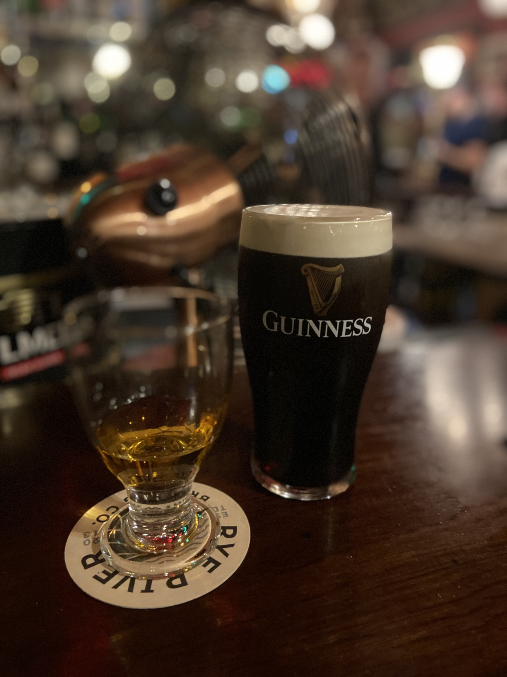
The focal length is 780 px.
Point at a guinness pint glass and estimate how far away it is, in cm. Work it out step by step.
Position in the image: (309, 336)
Edge pixels: (301, 499), (318, 206)
Span in pixels = sqrt((318 - 301)**2 + (499 - 206)**2) = 293 px
True span ~ 15.4 cm
Depth = focal length * true span / span in pixels = 780 * 15.4 / 293 = 41.0 cm
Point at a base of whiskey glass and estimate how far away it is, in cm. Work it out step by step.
Position in the image: (159, 560)
Edge pixels: (104, 554), (219, 537)
Span in pixels = sqrt((219 - 104)**2 + (554 - 537)**2) = 116 px
True span ~ 5.9 cm
Depth = focal length * true span / span in pixels = 780 * 5.9 / 116 = 39.7 cm
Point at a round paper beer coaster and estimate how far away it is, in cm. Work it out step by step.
Position in the image: (157, 589)
Edge pixels: (67, 568), (249, 544)
Span in pixels = sqrt((249 - 67)**2 + (568 - 544)**2) = 184 px
True span ~ 9.1 cm
Depth = focal length * true span / span in pixels = 780 * 9.1 / 184 = 38.6 cm
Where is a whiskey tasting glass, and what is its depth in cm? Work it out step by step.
Position in the image: (153, 415)
Edge pixels: (147, 287), (161, 575)
Span in pixels = sqrt((161 - 147)**2 + (575 - 287)**2) = 288 px
True span ~ 15.9 cm
Depth = focal length * true span / span in pixels = 780 * 15.9 / 288 = 43.1 cm
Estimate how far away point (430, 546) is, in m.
0.412
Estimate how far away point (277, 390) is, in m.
0.431
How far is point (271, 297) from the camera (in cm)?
40.5
